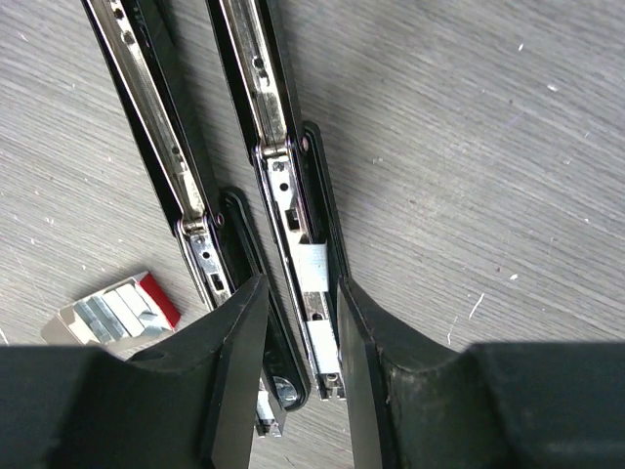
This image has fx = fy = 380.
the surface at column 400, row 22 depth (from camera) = 6.1 inches
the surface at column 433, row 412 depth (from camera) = 1.8 inches
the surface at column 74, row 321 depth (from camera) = 9.9 inches
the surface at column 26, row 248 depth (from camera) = 9.4 inches
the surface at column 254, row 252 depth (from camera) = 8.1 inches
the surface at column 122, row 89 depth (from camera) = 6.2 inches
